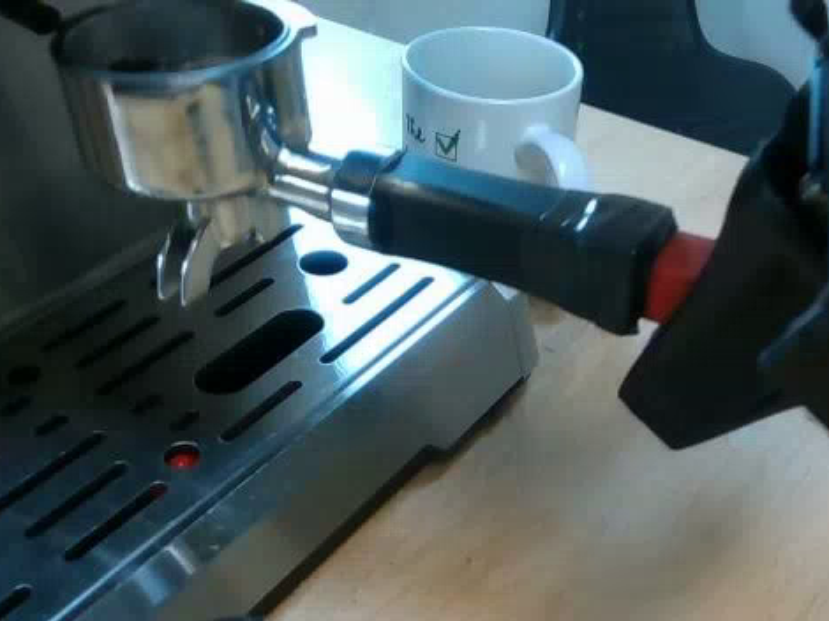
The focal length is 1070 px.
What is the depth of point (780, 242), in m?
0.204
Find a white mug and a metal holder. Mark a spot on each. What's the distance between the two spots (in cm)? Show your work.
White mug: at (491, 106), depth ~ 44.9 cm
Metal holder: at (182, 106), depth ~ 25.8 cm
Gap across the image ~ 9.1 cm
Depth gap = 44.9 - 25.8 = 19.1 cm
Total distance = sqrt(gap across the image**2 + depth gap**2) = sqrt(9.1**2 + 19.1**2) = 21.2 cm
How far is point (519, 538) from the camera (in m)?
0.391
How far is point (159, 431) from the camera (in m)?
0.336
